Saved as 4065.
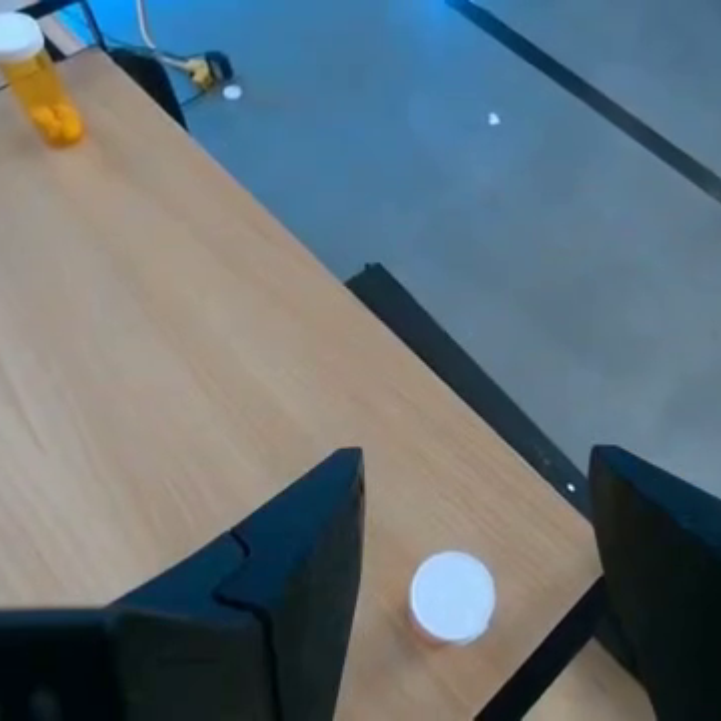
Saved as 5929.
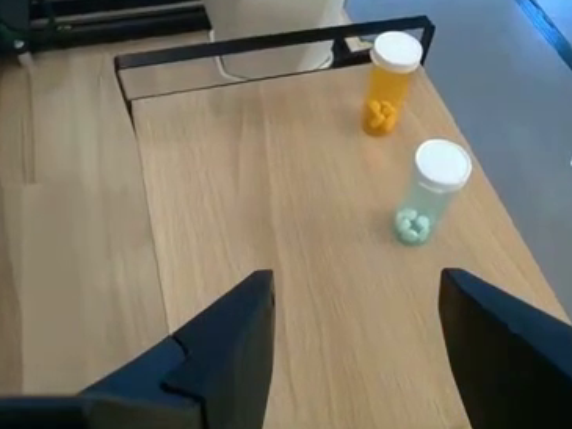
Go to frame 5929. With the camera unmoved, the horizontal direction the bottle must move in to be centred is left.
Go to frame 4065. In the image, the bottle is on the left.
